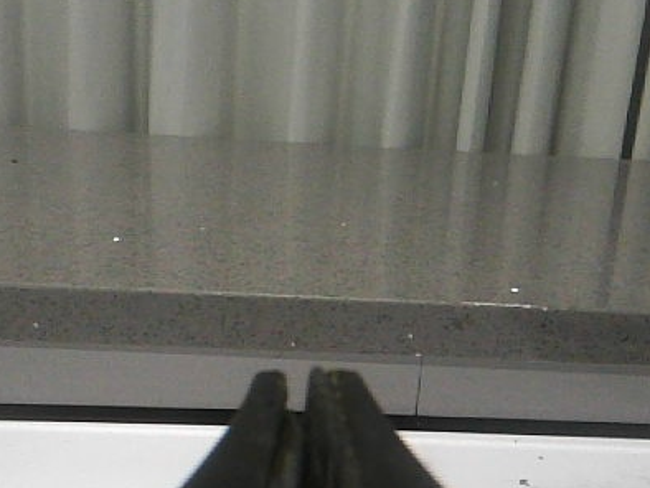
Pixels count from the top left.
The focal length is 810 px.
**i need the depth for the point at x=464, y=131
A. 66.7 cm B. 112.3 cm C. 189.0 cm D. 318.2 cm**
B.

**Check whether the distance from the camera to the point at x=581, y=33 is below 140 cm.
A. Yes B. No**
A.

**Distance of the point at x=5, y=485 from the lens?
A. 27.3 cm B. 80.8 cm C. 15.9 cm D. 47.0 cm**
D.

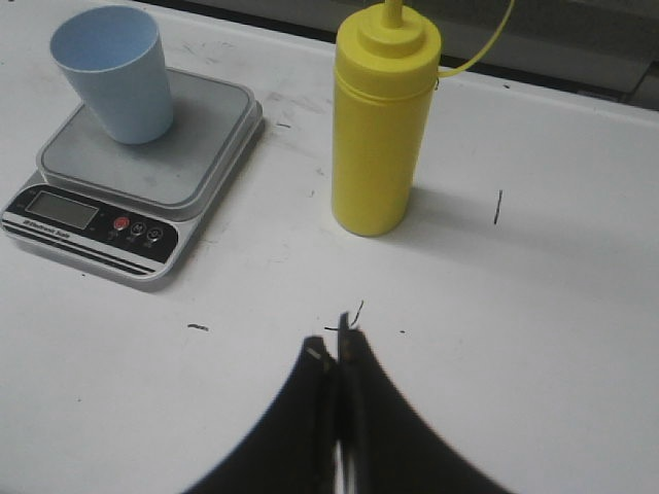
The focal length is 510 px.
**i need the depth for the point at x=450, y=203
A. 43.6 cm B. 82.1 cm**
A.

**Check whether the distance from the camera to the point at x=164, y=29 is below 40 cm.
A. No B. Yes**
A.

**Distance of the point at x=469, y=423 from the lens?
A. 62.0 cm B. 33.3 cm**
B.

